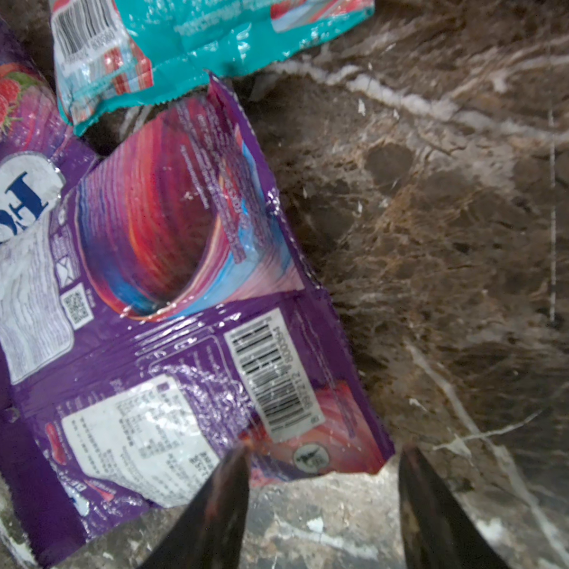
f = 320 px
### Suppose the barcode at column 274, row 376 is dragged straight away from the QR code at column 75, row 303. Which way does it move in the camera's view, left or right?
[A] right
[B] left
[A] right

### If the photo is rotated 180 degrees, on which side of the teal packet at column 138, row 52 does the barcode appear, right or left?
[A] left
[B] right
[A] left

